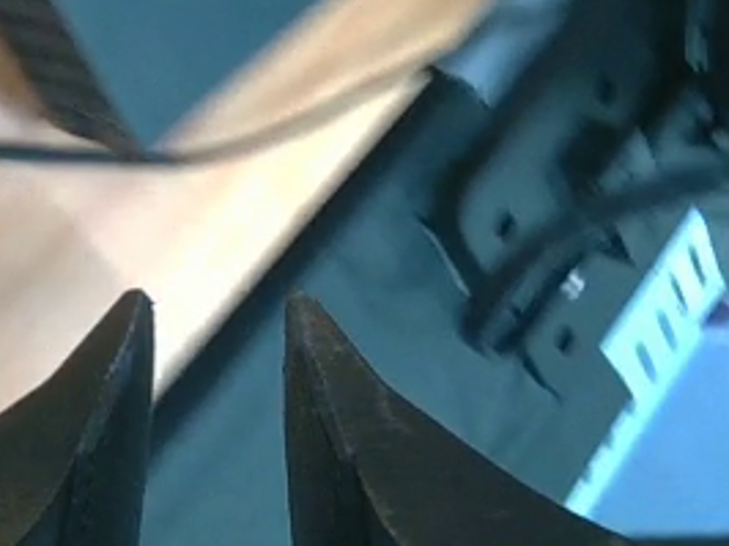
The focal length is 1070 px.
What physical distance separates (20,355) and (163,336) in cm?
2.8

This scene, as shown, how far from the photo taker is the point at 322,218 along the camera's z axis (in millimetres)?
205

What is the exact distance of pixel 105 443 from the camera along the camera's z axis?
0.324ft

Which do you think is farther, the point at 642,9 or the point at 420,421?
the point at 642,9

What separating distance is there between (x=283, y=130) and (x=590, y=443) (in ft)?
0.445

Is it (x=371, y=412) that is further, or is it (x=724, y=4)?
(x=724, y=4)

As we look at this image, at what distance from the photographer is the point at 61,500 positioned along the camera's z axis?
0.083 metres

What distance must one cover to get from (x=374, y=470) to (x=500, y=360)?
0.156 m

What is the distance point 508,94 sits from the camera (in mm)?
229

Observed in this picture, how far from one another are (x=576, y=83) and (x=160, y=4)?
0.122 metres

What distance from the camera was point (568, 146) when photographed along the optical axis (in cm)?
23.6

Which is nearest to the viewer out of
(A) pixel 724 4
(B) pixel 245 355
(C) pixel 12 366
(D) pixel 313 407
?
(D) pixel 313 407

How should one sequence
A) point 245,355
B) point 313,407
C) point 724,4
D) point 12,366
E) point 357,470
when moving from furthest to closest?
1. point 724,4
2. point 245,355
3. point 12,366
4. point 313,407
5. point 357,470

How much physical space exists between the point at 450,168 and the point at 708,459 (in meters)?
0.159

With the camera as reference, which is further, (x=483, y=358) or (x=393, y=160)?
(x=483, y=358)

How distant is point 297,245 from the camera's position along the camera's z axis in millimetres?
202

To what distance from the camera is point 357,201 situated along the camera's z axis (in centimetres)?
20.8

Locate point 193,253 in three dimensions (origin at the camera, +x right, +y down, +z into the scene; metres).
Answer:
(-0.030, -0.003, 0.184)

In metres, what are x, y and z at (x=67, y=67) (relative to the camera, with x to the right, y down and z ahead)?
(-0.039, -0.027, 0.136)

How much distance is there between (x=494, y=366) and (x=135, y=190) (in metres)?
0.106

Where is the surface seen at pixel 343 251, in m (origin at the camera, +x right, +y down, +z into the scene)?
(-0.004, -0.004, 0.208)

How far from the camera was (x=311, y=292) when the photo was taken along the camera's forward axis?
205mm

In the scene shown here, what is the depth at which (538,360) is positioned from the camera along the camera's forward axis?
254 millimetres
